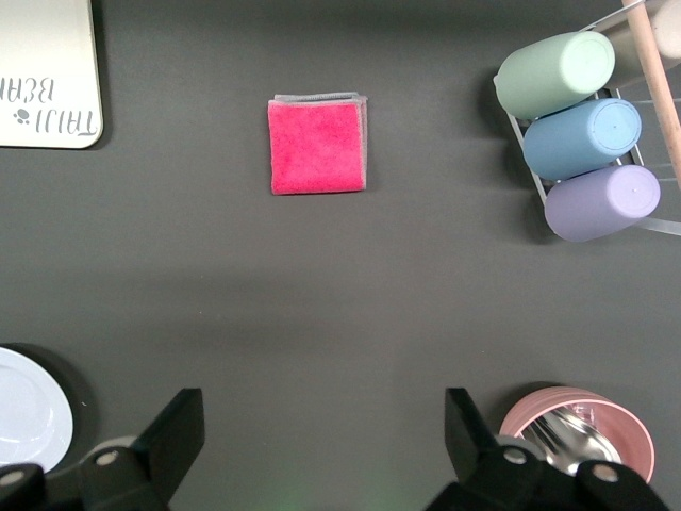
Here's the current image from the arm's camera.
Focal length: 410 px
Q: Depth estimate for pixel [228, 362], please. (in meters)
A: 0.600 meters
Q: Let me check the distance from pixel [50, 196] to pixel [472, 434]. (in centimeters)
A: 62.7 centimeters
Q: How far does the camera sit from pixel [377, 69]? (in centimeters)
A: 51.3 centimeters
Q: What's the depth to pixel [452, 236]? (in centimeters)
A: 55.8 centimeters
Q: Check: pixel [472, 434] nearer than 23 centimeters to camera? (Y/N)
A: Y
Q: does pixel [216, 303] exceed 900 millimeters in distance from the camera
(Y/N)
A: N
